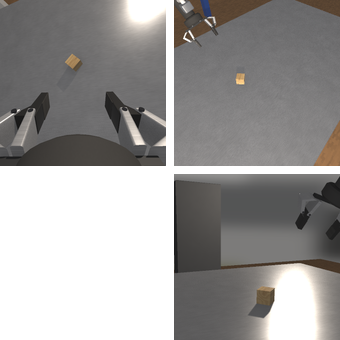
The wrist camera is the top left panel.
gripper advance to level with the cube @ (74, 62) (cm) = 20
